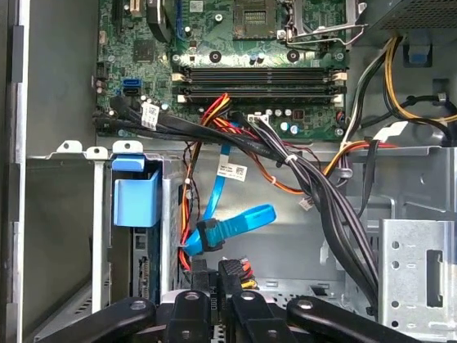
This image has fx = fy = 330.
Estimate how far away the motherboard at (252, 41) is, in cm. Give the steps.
Actual size ≈ 23.9 cm
Endpoints: (99, 33), (345, 46)
Size in the image = √((345 − 99)² + (46 − 33)²) = 246 px
Depth = focal length × actual size / size in the image = 330 × 23.9 / 246 = 32.1 cm
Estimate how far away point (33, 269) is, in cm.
21.6
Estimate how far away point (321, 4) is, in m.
0.306
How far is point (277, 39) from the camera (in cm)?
31.1
